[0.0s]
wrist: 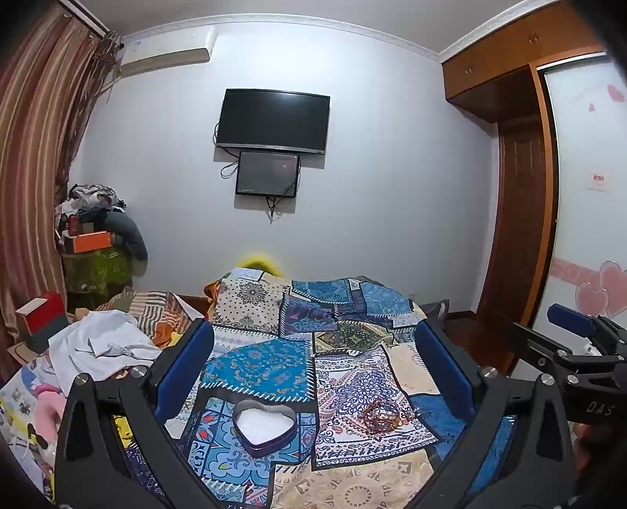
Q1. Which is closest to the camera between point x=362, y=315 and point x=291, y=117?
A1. point x=362, y=315

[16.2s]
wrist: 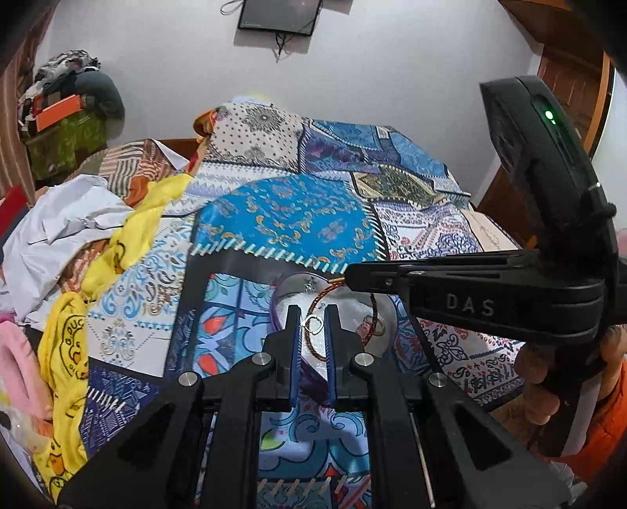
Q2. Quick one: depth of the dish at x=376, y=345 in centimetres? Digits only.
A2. 16

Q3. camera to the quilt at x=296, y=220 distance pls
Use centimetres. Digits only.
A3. 29

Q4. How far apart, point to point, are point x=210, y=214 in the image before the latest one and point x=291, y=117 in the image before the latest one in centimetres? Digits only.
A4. 85

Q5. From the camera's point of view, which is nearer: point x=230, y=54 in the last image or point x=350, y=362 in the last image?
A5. point x=350, y=362 in the last image

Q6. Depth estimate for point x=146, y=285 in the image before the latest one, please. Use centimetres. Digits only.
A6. 154

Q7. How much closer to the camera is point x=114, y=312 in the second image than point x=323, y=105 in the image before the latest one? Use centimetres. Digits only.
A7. 125

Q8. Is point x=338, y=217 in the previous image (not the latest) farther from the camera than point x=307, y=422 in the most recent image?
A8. Yes

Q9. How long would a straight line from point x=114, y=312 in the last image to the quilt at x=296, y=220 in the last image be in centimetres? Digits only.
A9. 23

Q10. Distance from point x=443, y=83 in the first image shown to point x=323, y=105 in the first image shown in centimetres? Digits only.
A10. 125

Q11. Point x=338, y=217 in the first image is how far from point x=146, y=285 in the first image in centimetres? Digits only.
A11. 157

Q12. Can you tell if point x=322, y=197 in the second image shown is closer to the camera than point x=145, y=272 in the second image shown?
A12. No

